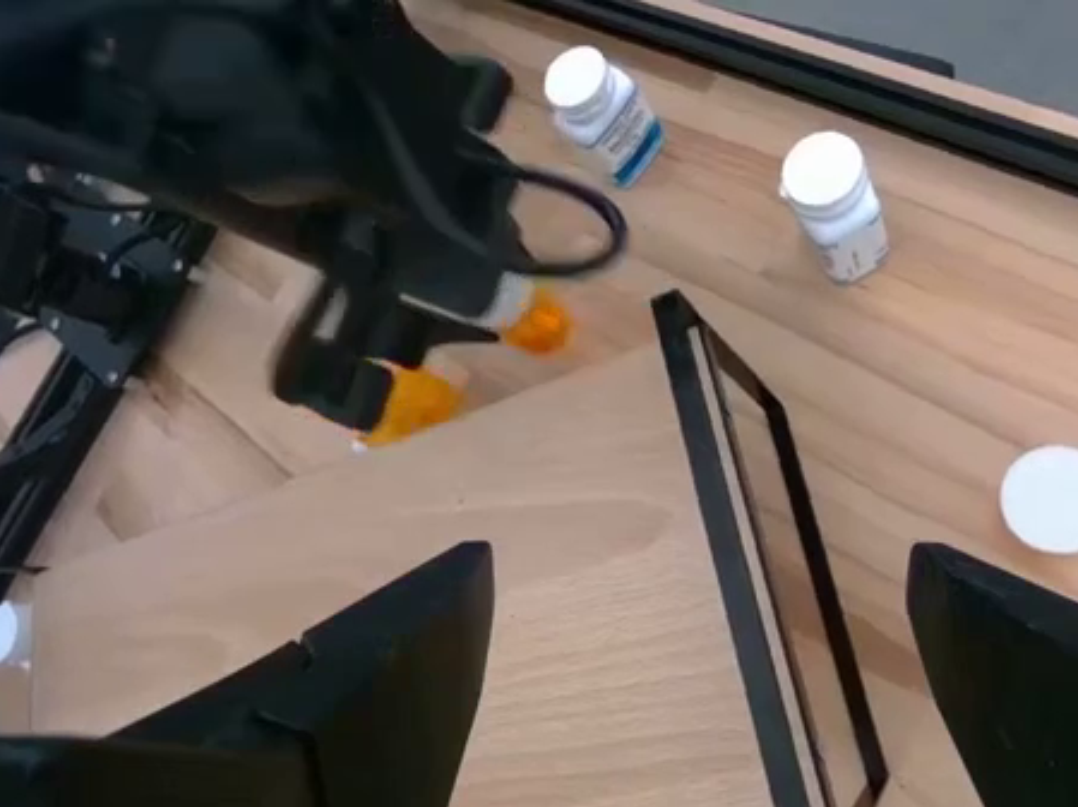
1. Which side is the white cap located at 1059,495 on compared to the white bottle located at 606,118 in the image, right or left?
right
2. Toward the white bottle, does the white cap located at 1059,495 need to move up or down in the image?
up
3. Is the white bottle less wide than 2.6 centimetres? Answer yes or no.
no
